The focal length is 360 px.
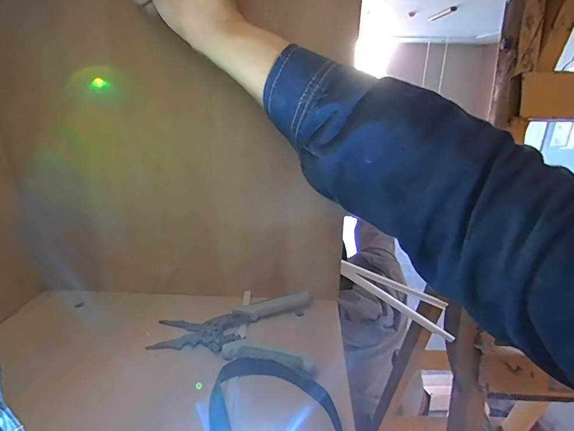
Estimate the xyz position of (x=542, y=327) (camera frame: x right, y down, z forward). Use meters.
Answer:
(0.164, 0.072, 0.229)

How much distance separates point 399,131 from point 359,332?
741 millimetres

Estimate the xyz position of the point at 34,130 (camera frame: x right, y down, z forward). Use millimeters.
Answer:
(-299, -101, 421)

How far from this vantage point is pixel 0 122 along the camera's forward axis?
40.8 centimetres

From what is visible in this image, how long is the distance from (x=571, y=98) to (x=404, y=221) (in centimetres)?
28.0

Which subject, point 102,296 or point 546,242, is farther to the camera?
point 102,296

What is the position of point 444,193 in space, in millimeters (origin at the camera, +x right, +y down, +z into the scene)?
(116, -16, 262)

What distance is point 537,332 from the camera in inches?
9.23

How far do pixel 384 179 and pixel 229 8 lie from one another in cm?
19.3

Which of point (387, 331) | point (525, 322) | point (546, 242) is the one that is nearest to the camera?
point (546, 242)

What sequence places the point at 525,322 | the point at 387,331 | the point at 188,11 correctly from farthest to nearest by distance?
the point at 387,331, the point at 188,11, the point at 525,322

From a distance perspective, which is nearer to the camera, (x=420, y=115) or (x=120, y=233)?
(x=420, y=115)

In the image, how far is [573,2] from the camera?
0.385m

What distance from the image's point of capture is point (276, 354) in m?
0.361

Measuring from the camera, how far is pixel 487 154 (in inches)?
10.23

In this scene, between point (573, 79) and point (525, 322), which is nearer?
point (525, 322)

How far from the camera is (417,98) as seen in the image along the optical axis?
276mm

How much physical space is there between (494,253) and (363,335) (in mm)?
728

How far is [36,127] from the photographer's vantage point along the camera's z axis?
421mm

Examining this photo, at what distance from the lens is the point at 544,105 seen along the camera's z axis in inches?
15.55

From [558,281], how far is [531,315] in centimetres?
3.6

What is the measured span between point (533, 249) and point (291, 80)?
0.696 feet

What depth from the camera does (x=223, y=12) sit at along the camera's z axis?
0.985 feet
